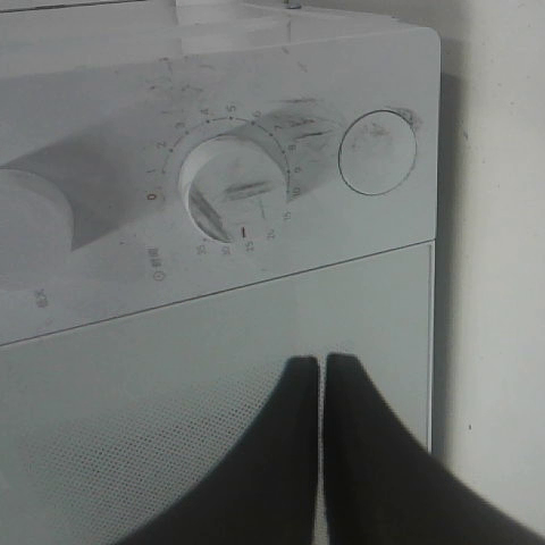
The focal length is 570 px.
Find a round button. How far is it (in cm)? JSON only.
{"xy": [379, 152], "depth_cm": 23.3}
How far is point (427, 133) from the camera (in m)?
0.238
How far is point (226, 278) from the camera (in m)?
0.232
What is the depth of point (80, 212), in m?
0.200
